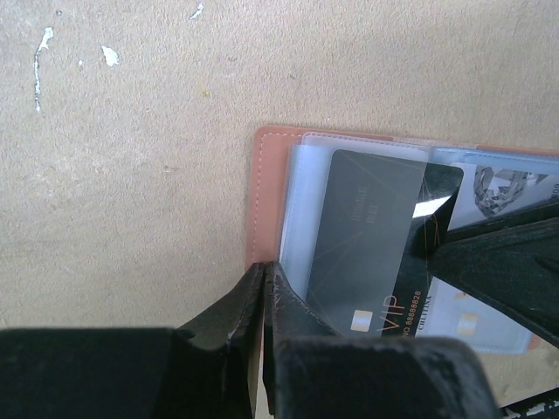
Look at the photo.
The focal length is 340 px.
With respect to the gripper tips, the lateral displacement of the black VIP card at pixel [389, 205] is 5.2 centimeters to the right.
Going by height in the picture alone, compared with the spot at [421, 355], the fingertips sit higher.
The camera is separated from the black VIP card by 14.1 centimeters.
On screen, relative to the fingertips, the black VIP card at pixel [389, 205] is higher.
